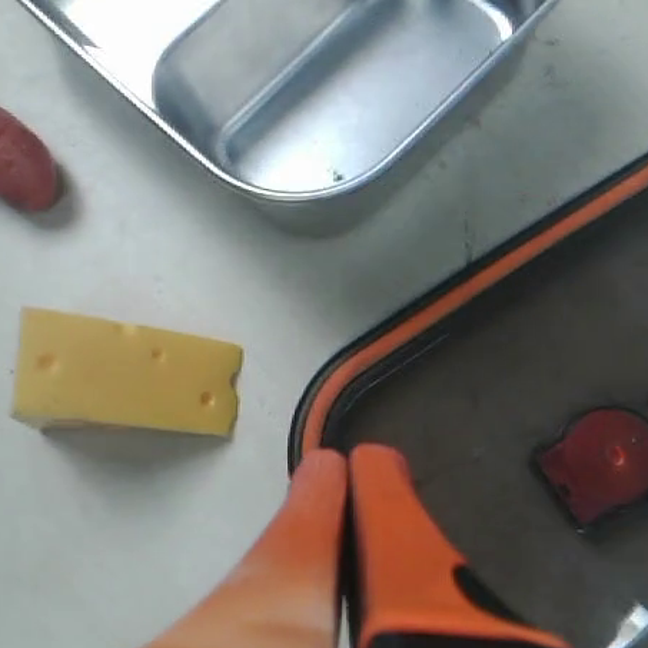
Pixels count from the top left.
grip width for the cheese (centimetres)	3.3
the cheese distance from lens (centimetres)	22.4
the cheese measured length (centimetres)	7.1
